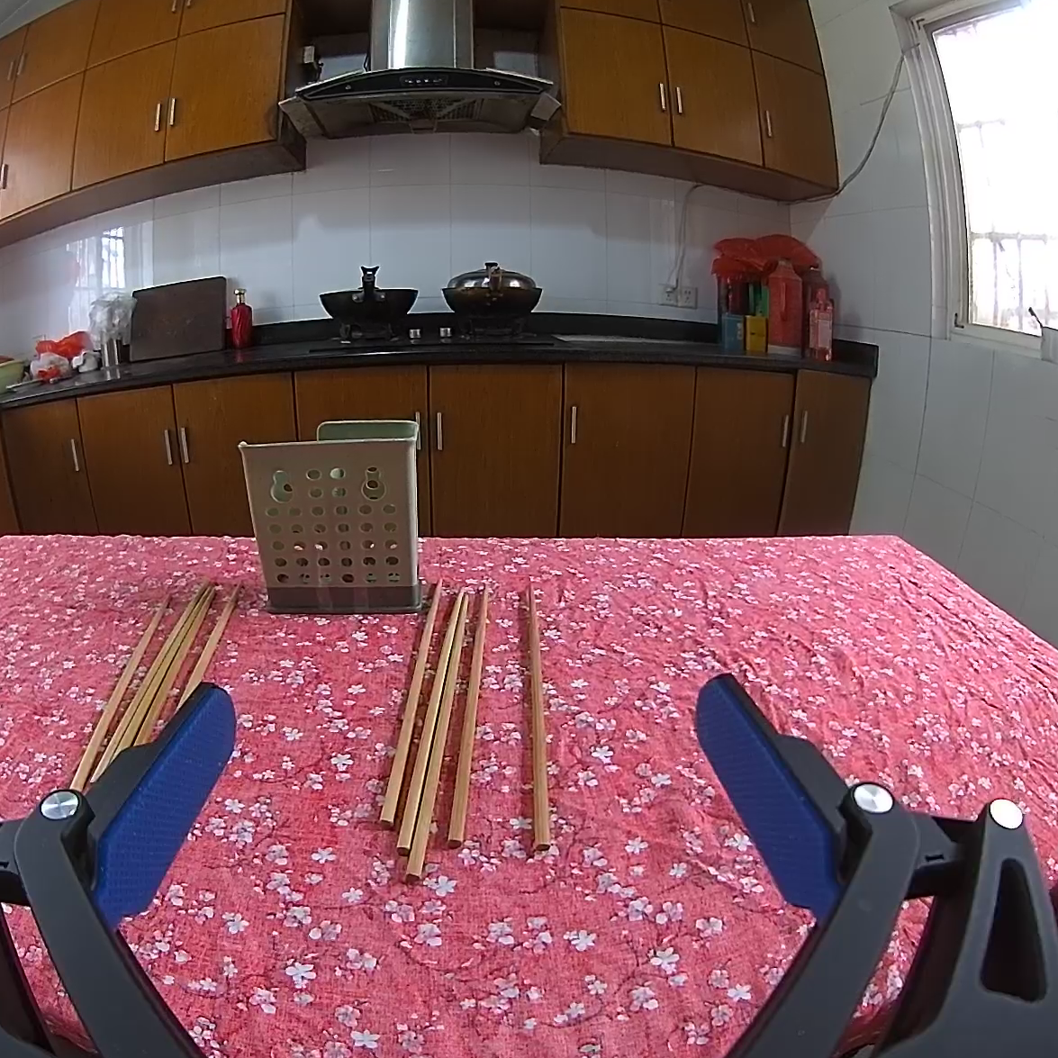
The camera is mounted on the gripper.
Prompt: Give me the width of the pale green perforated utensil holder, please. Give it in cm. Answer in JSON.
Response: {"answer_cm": 12.3}

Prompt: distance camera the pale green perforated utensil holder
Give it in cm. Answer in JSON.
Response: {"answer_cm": 39.4}

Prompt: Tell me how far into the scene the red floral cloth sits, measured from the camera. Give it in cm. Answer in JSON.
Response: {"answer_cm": 34.9}

